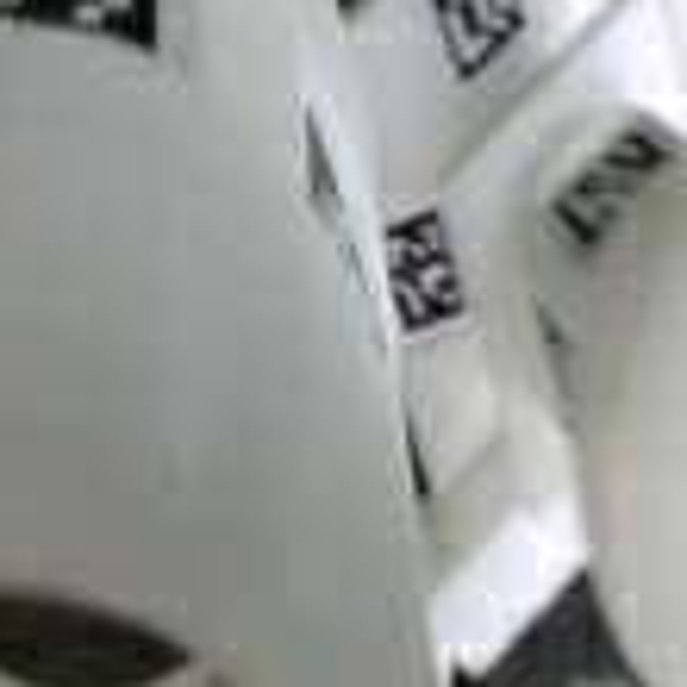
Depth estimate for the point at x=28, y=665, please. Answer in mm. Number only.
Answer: 282
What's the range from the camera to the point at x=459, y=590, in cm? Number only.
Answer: 27.6
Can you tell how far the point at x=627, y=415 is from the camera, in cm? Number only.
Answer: 16.4
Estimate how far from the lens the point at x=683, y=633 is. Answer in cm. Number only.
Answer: 16.3
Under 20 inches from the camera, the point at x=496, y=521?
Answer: Yes.
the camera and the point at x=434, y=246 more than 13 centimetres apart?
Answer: Yes.
